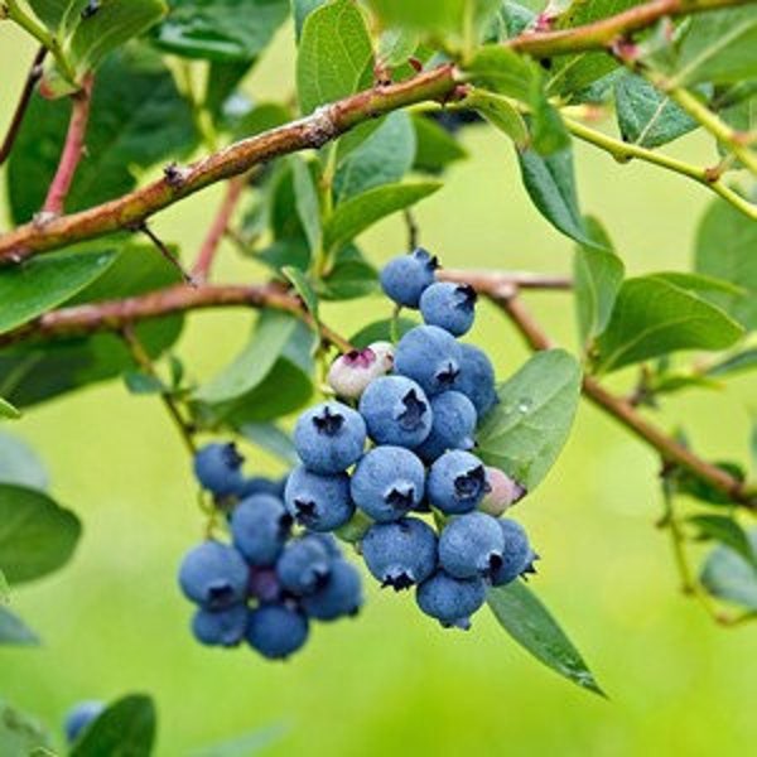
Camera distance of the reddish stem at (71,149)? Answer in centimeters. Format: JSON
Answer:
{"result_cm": 64.3}
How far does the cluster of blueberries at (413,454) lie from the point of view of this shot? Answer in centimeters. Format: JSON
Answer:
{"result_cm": 53.3}
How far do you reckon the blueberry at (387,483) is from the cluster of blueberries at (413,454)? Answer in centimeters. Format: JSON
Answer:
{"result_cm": 1.0}
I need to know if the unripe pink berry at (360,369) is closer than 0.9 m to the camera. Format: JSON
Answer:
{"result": true}
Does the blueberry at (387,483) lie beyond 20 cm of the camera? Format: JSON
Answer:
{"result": true}
